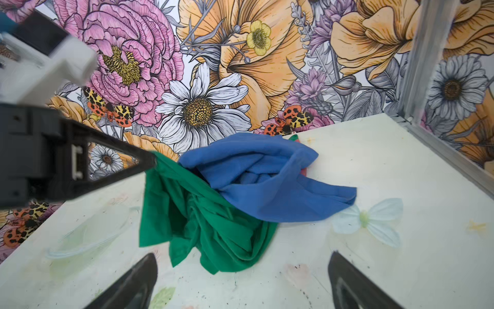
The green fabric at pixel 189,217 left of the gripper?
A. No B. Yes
B
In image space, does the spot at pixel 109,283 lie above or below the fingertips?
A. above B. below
B
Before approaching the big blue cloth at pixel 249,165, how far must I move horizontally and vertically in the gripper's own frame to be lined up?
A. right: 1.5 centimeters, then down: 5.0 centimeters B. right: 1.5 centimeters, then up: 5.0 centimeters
A
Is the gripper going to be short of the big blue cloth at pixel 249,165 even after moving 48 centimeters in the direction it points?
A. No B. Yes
A
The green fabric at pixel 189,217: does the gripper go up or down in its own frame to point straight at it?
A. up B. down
B
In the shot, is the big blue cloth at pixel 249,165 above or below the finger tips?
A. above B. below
A
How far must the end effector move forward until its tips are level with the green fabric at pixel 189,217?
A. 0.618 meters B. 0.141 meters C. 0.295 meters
B
